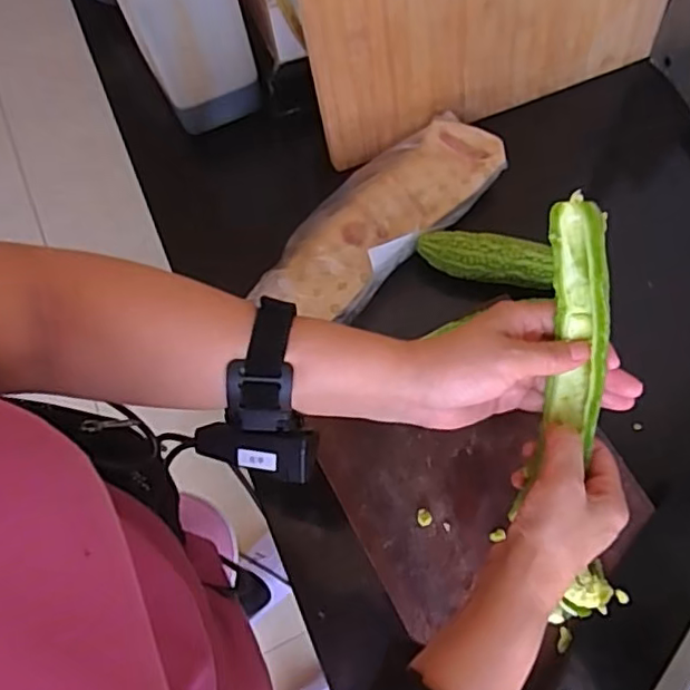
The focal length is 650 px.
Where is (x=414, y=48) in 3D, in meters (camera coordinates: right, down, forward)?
(0.064, -0.266, 0.574)

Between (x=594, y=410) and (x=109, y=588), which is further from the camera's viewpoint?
(x=594, y=410)

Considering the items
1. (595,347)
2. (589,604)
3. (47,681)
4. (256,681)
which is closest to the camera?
(47,681)

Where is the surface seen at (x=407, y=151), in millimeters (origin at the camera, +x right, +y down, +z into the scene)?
(63, -186, 616)

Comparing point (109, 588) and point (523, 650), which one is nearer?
point (109, 588)

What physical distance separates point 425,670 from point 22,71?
1877 mm

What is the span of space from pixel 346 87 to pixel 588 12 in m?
0.26

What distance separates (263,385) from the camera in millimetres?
370

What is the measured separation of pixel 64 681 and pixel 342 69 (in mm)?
503

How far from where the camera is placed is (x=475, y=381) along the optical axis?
1.198 ft

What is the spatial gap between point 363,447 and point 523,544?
0.656 ft

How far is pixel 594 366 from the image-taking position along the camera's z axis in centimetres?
37.5

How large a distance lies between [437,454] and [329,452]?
0.09m

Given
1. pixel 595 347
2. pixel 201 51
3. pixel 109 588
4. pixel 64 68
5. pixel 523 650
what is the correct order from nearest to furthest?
pixel 109 588, pixel 523 650, pixel 595 347, pixel 201 51, pixel 64 68

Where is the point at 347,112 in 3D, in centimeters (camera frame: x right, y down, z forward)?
(0.5, -21.8, 60.8)

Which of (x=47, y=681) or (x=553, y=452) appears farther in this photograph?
(x=553, y=452)

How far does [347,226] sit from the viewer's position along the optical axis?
595 millimetres

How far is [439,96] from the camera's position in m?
0.63

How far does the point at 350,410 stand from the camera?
38.6 cm

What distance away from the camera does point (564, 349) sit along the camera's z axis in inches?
15.05

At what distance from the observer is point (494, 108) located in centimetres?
66.7

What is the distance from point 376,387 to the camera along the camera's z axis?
37.1 cm

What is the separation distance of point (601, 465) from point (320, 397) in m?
0.18
